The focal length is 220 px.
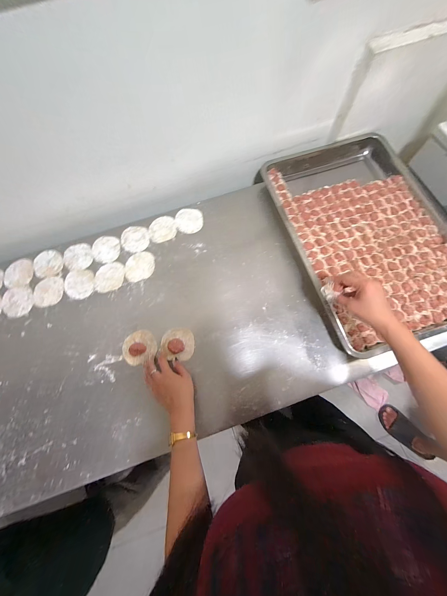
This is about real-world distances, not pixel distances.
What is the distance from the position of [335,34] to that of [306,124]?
160 mm

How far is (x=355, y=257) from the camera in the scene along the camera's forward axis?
572 mm

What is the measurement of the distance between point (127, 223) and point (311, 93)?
58.3 cm

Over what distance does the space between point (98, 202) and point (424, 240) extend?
861mm

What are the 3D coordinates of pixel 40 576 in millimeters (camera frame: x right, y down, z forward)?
(-440, 672, 535)

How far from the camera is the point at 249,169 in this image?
2.158ft

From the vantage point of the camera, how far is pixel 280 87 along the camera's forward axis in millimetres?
525

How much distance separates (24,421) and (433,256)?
1061mm

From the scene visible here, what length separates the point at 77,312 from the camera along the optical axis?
0.582 m

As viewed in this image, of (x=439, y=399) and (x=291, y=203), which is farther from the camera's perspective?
(x=291, y=203)

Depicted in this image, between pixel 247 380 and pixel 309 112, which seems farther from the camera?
pixel 309 112

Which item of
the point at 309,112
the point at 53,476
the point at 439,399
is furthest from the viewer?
the point at 309,112

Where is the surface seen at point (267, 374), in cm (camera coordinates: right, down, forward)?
(10.2, 17.8, 51.8)

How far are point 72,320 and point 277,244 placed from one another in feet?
1.915

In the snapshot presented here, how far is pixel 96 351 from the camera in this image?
553 mm

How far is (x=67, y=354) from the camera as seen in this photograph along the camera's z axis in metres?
0.547

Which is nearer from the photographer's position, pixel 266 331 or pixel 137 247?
pixel 266 331

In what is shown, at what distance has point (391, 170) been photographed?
67.0 centimetres

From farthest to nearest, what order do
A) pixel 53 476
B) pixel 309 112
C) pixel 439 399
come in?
pixel 309 112 > pixel 53 476 > pixel 439 399

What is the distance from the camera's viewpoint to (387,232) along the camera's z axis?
0.587 m

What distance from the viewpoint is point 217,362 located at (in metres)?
0.536

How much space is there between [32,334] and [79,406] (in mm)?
232

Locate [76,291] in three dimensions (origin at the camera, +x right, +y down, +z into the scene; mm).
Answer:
(-397, -18, 599)
